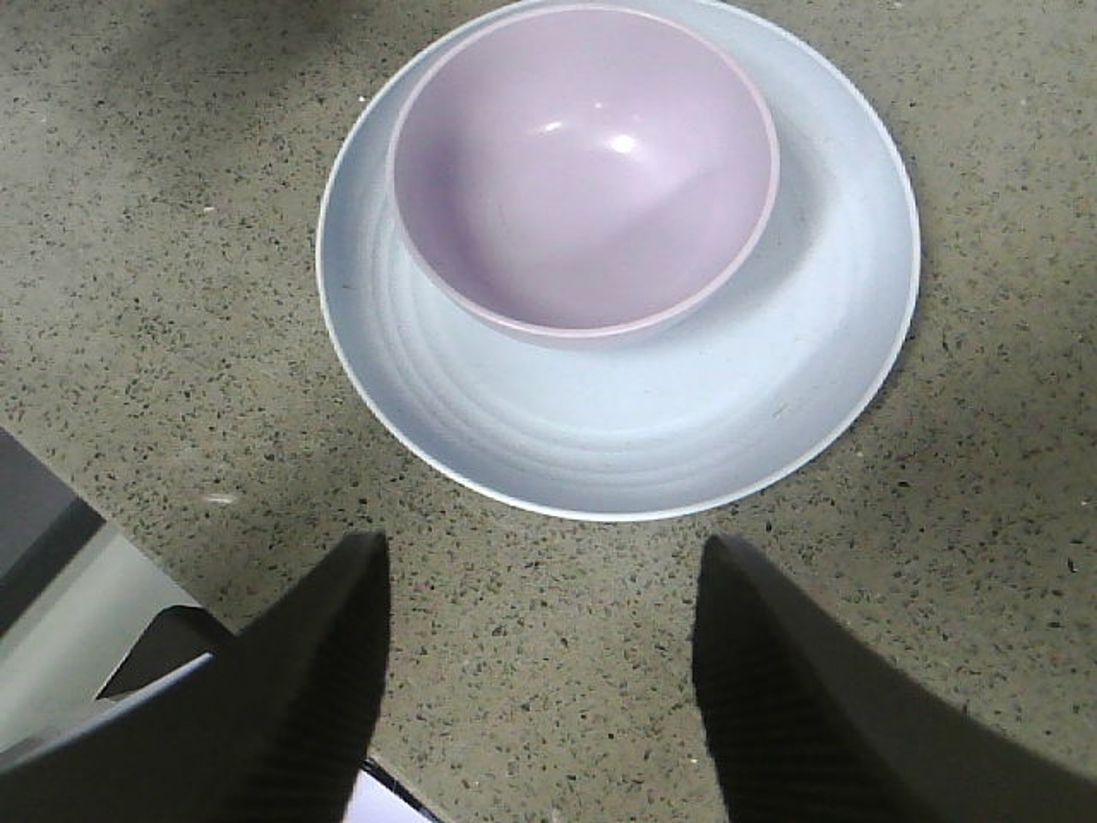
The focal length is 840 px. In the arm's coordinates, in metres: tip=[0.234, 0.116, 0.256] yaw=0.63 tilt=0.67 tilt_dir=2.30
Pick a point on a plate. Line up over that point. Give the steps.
Plate: at (672, 424)
Going straight down, the gripper lands at: (579, 622)
Offset right in the image ≈ 0.035 m
Offset up in the image ≈ 0.071 m
Image right, in the arm's axes = (cos(yaw), sin(yaw)) = (cos(0.63), sin(0.63)) = (0.808, 0.589)
Image up, in the arm's axes = (-sin(yaw), cos(yaw)) = (-0.589, 0.808)
Move = offset right * image right + offset up * image up = 0.035 * (0.808, 0.589) + 0.071 * (-0.589, 0.808) = (-0.014, 0.078) m
Target = tip + move = (0.234, 0.116) + (-0.014, 0.078) = (0.220, 0.194) m
Distance to move = sqrt((-0.014)^2 + 0.078^2) = 0.079 m
Lined up to begin with (within 0.02 m)? 0.079 >= 0.02, so no
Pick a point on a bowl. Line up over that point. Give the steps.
Bowl: at (585, 163)
Going straight down, the gripper lands at: (579, 622)
Offset right in the image ≈ 0.004 m
Offset up in the image ≈ 0.183 m
Image right, in the arm's axes = (cos(yaw), sin(yaw)) = (cos(0.63), sin(0.63)) = (0.808, 0.589)
Image up, in the arm's axes = (-sin(yaw), cos(yaw)) = (-0.589, 0.808)
Move = offset right * image right + offset up * image up = 0.004 * (0.808, 0.589) + 0.183 * (-0.589, 0.808) = (-0.105, 0.150) m
Target = tip + move = (0.234, 0.116) + (-0.105, 0.150) = (0.129, 0.266) m
Distance to move = sqrt((-0.105)^2 + 0.150^2) = 0.183 m
Lined up to begin with (within 0.02 m)? 0.183 >= 0.02, so no
